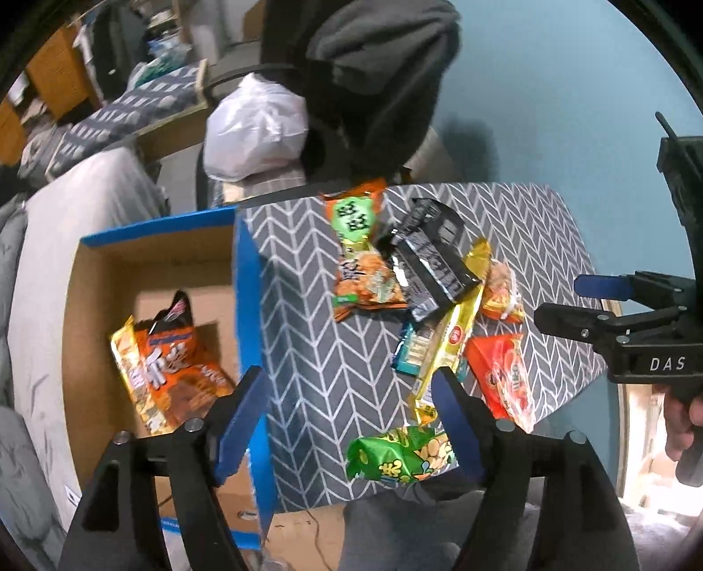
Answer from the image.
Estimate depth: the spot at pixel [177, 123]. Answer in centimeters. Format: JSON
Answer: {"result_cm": 104.3}
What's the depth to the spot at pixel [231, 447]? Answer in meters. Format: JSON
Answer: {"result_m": 0.067}
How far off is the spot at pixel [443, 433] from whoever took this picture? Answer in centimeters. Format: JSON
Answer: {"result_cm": 24.4}
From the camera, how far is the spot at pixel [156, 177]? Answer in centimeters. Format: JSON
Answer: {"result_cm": 114.9}
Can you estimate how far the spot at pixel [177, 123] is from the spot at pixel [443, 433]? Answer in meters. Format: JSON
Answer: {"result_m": 1.639}
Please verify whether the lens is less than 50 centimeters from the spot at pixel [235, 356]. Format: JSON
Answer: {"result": true}
